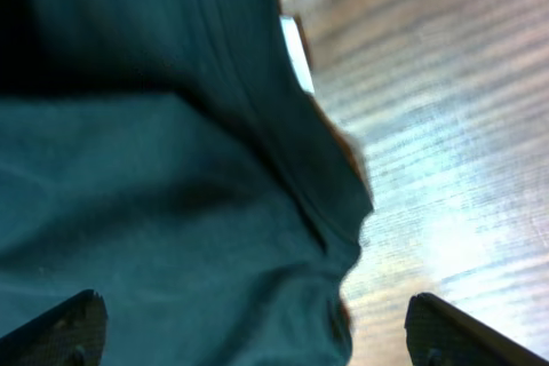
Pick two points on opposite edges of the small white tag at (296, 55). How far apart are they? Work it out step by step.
Actual size: about 2.7 cm
Endpoints: (285, 15), (307, 91)
Size in the image = sqrt((307 - 285)^2 + (91 - 15)^2) = 79 px
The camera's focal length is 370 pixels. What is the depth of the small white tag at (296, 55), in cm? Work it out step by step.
Distance from the camera = focal length * actual size / size in the image = 370 * 2.7 / 79 = 12.6 cm
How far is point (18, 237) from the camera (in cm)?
19.6
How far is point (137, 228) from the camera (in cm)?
18.4
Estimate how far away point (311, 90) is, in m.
0.14
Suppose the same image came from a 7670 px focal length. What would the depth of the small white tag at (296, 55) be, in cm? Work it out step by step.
Distance from the camera = focal length * actual size / size in the image = 7670 * 2.7 / 79 = 262.1 cm
